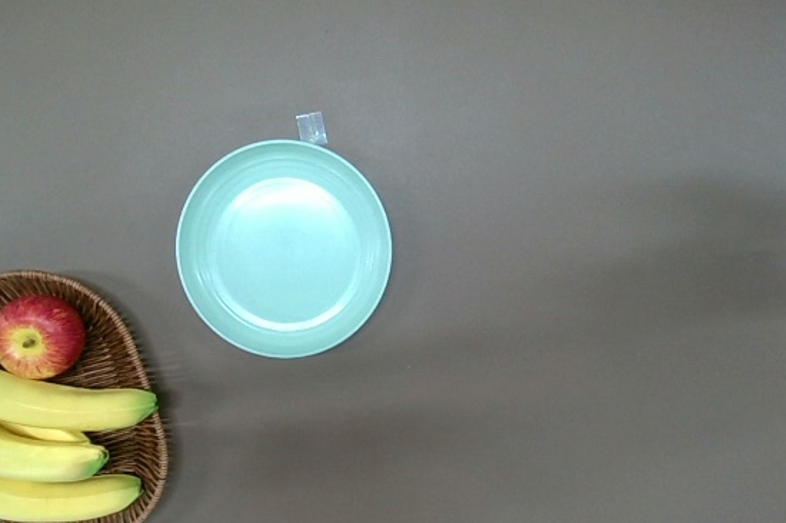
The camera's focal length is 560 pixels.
What's the depth of the woven wicker basket in this frame?
Options: 21.3 in | 10.5 in | 5.2 in | 43.0 in
21.3 in
Give an estimate of the distance between the round shallow plate seen at (283, 232) and the woven wicker basket seen at (109, 362).
Options: 2.8 in | 4.0 in | 5.8 in | 8.4 in
8.4 in
I'd like to know the width of the round shallow plate seen at (283, 232).
Options: 7.7 in | 13.6 in
7.7 in
